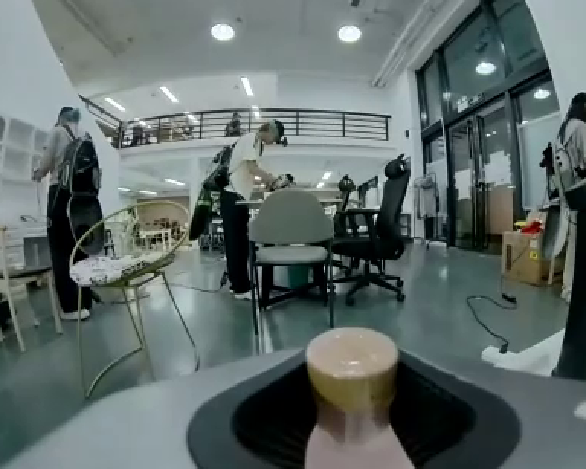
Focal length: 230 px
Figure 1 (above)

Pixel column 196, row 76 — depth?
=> 5.7 m
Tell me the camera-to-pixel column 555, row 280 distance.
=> 1.2 m
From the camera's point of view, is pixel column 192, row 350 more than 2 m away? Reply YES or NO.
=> NO
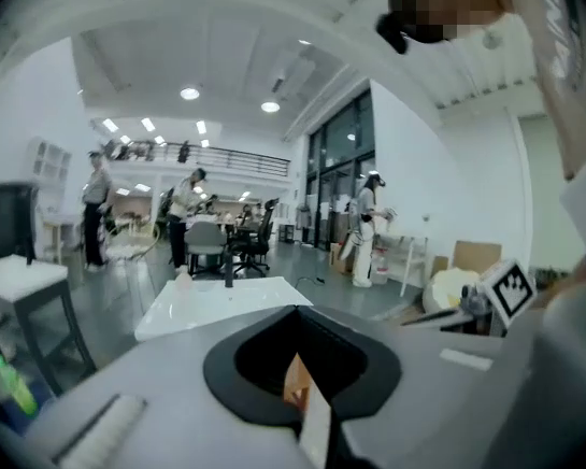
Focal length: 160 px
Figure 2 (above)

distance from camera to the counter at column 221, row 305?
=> 0.6 m
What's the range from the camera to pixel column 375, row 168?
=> 3.3 m
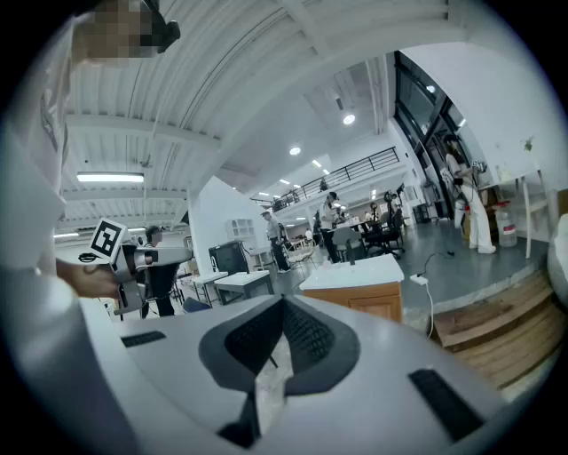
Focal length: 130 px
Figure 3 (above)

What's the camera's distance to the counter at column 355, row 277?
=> 0.7 m
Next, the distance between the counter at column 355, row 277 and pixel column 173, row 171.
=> 3.2 m
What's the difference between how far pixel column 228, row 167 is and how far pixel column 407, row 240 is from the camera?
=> 3.8 m
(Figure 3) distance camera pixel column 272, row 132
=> 5.0 m
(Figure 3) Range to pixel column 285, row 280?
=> 2.7 m
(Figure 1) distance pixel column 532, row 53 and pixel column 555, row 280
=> 3.2 m
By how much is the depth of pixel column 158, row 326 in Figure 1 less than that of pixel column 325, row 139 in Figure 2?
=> 3.6 m
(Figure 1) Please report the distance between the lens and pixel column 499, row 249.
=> 2.6 m
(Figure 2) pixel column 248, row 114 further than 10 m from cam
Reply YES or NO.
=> NO
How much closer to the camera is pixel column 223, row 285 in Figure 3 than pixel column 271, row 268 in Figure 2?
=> 1.4 m
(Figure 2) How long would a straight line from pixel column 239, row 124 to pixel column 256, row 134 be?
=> 0.8 m
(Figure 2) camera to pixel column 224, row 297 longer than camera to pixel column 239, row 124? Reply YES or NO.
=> NO
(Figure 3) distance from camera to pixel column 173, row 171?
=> 2.0 m
